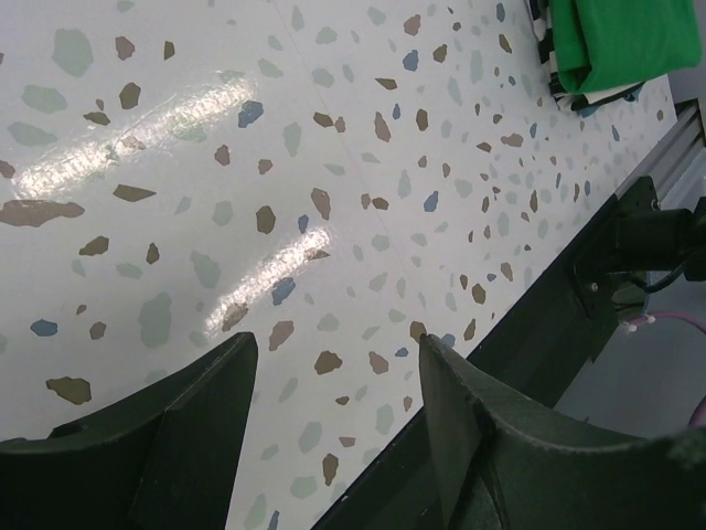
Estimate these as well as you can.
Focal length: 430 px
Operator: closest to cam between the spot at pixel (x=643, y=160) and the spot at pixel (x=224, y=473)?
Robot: spot at pixel (x=224, y=473)
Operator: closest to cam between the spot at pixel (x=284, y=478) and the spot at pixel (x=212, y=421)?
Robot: spot at pixel (x=212, y=421)
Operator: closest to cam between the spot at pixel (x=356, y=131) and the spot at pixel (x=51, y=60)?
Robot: spot at pixel (x=51, y=60)
